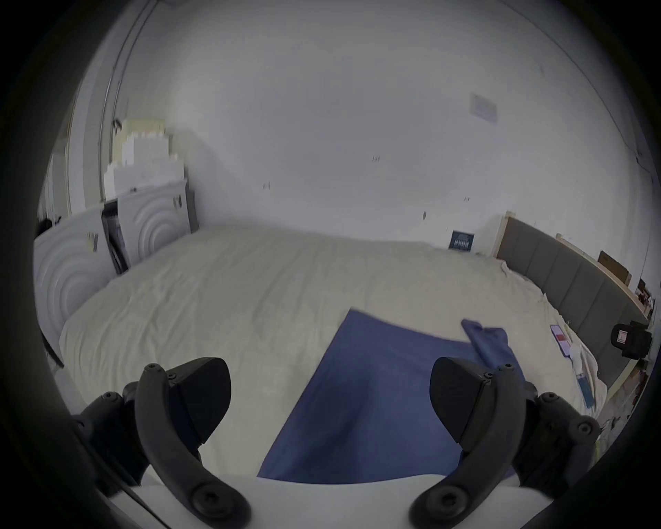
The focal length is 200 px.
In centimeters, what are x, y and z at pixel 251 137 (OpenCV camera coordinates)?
(-49.0, -79.1, 97.5)

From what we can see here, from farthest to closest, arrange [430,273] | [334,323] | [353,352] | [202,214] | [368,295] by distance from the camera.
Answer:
[202,214] > [430,273] > [368,295] > [334,323] > [353,352]

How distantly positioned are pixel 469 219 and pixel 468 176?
0.281m

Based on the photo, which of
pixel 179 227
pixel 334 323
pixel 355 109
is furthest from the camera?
pixel 179 227

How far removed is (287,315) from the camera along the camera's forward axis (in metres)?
0.498

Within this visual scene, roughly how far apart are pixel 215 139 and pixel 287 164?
1.909 feet

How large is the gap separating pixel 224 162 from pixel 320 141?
0.657m

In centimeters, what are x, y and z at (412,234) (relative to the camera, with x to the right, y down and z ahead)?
(50.2, -18.8, 112.7)

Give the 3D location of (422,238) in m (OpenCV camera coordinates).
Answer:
(0.574, -0.169, 1.127)

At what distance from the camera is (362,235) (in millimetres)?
1171

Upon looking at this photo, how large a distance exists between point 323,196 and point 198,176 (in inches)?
37.22

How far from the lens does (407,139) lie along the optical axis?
89.4 cm

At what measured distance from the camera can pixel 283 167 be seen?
3.447 feet

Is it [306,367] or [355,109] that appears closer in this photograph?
[306,367]

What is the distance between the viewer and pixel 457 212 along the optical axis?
1.028 meters

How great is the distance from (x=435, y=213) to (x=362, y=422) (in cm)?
114.5

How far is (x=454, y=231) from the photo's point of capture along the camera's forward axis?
1081mm

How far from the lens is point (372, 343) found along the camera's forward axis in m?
0.432

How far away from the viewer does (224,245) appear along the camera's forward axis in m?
0.877

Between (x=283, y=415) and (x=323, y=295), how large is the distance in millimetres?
364

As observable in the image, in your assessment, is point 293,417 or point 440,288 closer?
point 293,417

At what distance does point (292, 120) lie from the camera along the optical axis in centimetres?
91.5

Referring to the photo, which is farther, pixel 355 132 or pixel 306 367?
pixel 355 132
